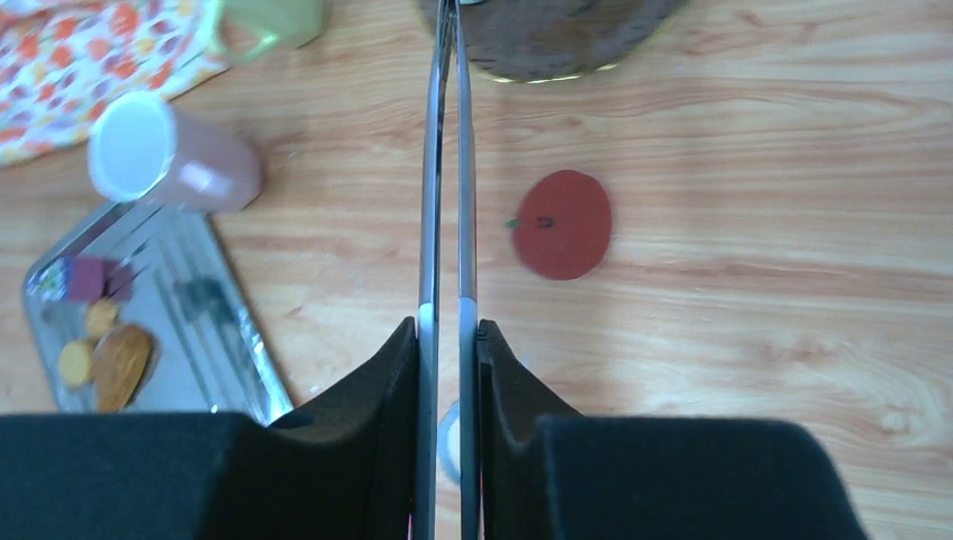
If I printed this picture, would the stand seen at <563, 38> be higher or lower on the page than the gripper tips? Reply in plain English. The stand seen at <563, 38> is higher in the picture.
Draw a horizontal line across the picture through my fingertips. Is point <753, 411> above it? No.
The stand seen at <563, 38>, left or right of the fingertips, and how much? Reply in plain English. The left/right gap between the gripper fingers and the stand seen at <563, 38> measures 2.9 inches to the right.
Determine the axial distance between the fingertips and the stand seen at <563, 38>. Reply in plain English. Only counting the approach direction, the stand seen at <563, 38> is forward of the fingertip plane by 11.3 inches.
